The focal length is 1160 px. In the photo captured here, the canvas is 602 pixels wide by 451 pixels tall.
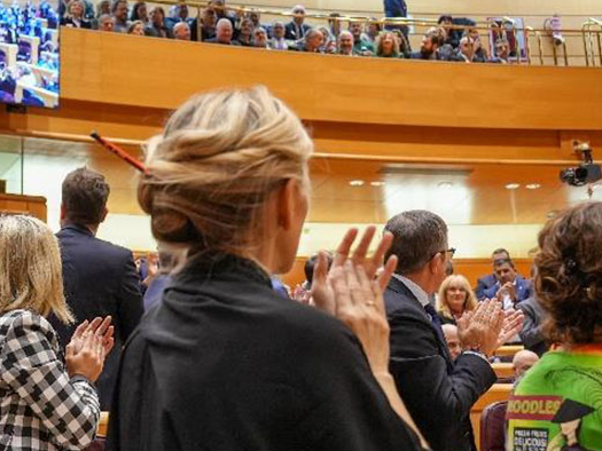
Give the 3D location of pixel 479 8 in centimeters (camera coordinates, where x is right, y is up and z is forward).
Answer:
(263, 321, 1705)

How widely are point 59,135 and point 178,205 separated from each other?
9.63m

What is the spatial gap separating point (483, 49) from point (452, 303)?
321 inches

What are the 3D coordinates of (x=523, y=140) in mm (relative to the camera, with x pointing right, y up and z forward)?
(2560, 989, 13431)

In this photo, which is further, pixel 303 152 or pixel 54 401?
pixel 54 401

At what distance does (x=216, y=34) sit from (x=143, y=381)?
11203 millimetres

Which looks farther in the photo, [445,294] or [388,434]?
[445,294]

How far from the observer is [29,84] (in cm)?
1047

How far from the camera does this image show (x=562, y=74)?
13.6 meters

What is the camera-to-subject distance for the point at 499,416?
11.9ft

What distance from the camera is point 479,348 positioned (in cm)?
285

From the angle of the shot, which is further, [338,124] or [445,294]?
[338,124]

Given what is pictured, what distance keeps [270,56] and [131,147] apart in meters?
1.95

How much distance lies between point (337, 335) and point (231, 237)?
0.21 m

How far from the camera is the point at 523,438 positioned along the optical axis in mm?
1796

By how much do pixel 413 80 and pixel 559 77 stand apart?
1818 millimetres

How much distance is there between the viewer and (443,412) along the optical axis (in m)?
2.61

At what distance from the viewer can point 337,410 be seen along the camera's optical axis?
1.35 metres

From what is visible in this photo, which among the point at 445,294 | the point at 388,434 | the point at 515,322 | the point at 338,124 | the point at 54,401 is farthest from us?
the point at 338,124

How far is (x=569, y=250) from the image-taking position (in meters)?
1.86

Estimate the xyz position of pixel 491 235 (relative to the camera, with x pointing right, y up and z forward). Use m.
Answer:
(2.34, -0.11, 14.40)

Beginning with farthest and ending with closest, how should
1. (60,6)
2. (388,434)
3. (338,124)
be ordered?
(338,124)
(60,6)
(388,434)

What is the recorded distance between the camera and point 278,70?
12414 millimetres
